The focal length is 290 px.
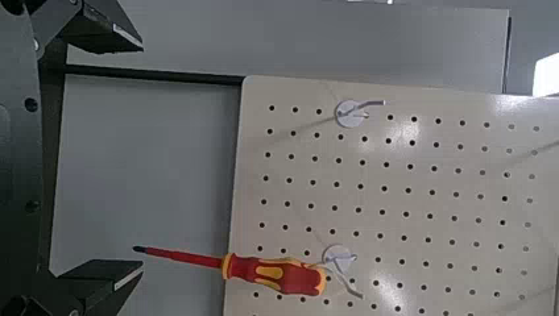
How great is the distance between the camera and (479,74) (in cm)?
36.8

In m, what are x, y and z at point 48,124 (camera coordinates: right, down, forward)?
(-0.316, -0.050, 0.385)

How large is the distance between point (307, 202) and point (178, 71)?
24.4 centimetres

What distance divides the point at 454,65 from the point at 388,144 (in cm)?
14.3

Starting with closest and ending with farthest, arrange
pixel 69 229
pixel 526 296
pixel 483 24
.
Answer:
pixel 526 296
pixel 483 24
pixel 69 229

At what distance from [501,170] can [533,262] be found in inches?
4.60

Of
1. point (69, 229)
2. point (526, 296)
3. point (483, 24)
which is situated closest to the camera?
point (526, 296)

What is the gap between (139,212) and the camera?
0.391 metres

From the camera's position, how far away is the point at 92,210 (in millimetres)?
394

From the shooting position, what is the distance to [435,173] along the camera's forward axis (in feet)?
1.133

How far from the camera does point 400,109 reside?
1.140ft

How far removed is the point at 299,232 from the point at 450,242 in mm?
182

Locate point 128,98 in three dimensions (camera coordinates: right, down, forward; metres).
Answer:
(-0.209, -0.087, 0.390)

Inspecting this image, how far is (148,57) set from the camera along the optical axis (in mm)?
388

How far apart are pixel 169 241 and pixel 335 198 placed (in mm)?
232

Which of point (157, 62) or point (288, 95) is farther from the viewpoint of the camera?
point (157, 62)

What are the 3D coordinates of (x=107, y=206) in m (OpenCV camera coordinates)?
(-0.240, 0.062, 0.393)

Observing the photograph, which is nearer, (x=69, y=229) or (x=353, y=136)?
(x=353, y=136)

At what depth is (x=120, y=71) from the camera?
0.382 meters

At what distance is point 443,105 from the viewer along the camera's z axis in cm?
34.6

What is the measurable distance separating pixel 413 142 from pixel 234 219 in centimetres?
23.9

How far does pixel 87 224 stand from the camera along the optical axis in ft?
1.293
